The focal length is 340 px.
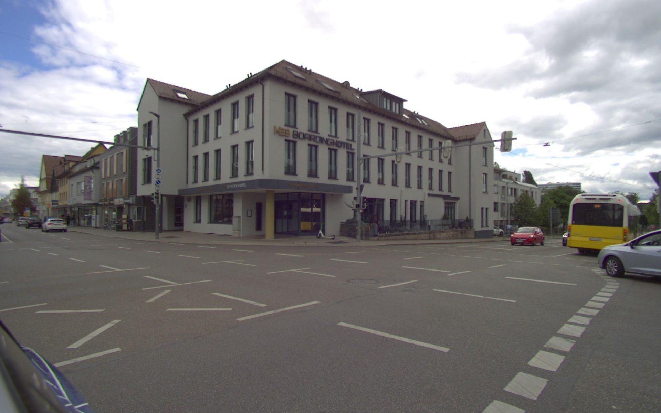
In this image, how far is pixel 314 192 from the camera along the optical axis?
23.5m

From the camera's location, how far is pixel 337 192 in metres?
25.0

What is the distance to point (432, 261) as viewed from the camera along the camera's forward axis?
538 inches

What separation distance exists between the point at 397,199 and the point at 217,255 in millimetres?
21259

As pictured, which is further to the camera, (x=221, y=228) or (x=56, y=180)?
(x=56, y=180)

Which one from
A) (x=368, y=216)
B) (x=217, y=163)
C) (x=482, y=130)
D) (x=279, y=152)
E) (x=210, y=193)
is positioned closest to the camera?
(x=279, y=152)

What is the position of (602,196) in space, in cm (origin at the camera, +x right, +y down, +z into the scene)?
(1434, -45, 1777)

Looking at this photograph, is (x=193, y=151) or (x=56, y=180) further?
(x=56, y=180)

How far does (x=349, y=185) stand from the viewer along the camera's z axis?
91.9 ft

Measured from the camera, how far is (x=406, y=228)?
34.1 meters

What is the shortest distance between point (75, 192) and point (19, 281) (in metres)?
56.2

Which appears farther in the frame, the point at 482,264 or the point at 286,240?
the point at 286,240

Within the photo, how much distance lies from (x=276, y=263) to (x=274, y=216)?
11320 millimetres

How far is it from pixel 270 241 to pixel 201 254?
747 cm

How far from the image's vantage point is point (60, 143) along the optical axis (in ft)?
64.7

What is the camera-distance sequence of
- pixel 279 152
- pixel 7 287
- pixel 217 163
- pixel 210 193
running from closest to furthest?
pixel 7 287, pixel 279 152, pixel 210 193, pixel 217 163

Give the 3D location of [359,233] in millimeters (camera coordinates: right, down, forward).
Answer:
(2331, 1853, 23387)

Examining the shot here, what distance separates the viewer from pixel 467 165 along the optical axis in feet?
134

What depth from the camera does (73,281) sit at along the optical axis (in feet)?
27.2

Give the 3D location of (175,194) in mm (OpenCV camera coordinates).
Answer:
(-13342, -959, 30542)

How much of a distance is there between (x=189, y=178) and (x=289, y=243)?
13.9m

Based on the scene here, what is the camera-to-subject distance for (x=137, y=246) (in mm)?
20723

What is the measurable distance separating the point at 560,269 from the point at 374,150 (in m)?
20.6
